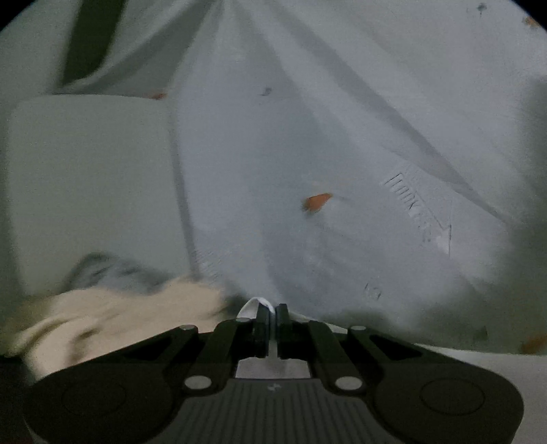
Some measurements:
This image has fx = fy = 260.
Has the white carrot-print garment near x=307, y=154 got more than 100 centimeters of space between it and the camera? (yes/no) no
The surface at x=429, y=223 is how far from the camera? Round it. 32 centimeters
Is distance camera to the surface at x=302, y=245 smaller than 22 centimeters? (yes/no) no
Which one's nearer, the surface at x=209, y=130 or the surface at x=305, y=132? the surface at x=305, y=132
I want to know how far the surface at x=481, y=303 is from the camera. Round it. 29 centimeters
